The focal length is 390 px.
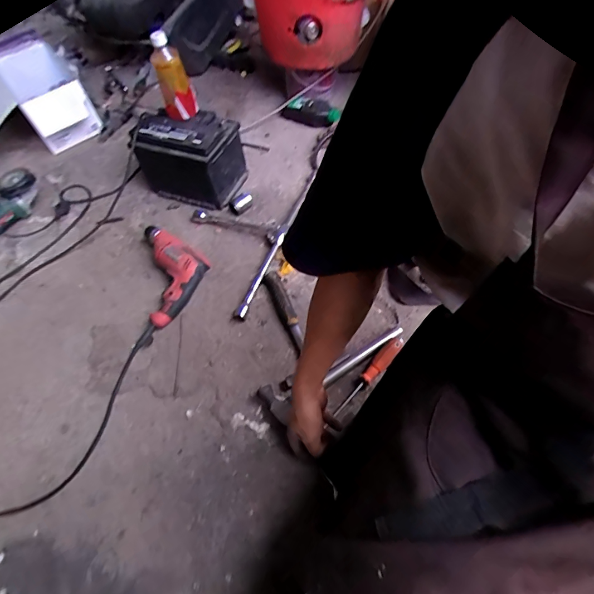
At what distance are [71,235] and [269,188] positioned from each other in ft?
1.78

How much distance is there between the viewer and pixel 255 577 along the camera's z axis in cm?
61.0

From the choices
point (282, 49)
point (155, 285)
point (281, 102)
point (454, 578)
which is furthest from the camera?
point (281, 102)

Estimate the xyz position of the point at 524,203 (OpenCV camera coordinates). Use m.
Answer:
(0.121, -0.050, 0.208)

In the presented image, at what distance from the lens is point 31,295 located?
36.46 inches

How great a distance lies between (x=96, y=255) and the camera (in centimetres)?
101.1

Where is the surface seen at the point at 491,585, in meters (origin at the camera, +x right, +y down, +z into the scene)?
(0.164, 0.243, 0.330)

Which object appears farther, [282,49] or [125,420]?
[282,49]

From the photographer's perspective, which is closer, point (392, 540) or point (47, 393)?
point (392, 540)

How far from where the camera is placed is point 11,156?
3.605 ft

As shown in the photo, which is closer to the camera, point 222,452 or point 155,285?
point 222,452

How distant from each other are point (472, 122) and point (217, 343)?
0.73 meters

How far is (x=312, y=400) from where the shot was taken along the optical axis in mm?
572

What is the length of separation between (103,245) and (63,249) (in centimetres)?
9.6

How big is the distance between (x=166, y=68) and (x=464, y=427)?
887 millimetres

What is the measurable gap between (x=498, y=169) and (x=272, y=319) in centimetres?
70.6

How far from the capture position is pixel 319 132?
119.1 centimetres

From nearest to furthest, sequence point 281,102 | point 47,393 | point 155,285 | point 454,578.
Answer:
point 454,578 → point 47,393 → point 155,285 → point 281,102

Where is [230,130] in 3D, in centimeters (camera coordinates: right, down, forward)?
(-17.1, -42.7, 100.1)

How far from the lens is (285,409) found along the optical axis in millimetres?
735

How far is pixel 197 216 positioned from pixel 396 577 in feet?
2.94

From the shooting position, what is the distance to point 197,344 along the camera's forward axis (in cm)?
85.7

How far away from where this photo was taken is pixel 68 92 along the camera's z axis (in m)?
1.12
